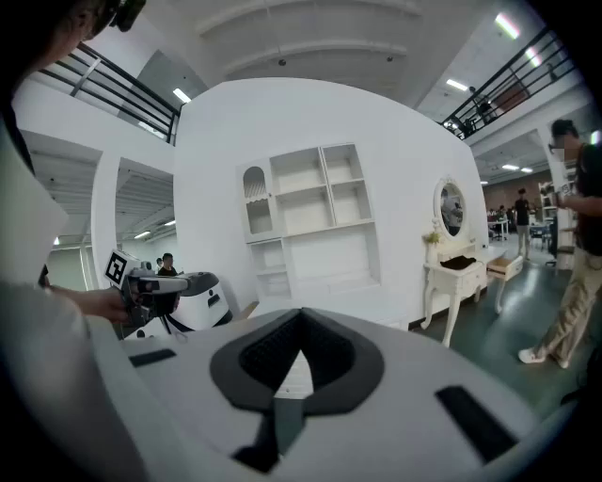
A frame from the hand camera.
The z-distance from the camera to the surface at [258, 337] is 6 cm.
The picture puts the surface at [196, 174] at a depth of 135 cm.
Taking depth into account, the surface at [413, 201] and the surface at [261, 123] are 171 cm apart.
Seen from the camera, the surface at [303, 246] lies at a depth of 127 cm.
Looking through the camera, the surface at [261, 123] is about 121 cm away.
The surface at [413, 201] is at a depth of 113 cm.
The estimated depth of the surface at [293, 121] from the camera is 118 cm.
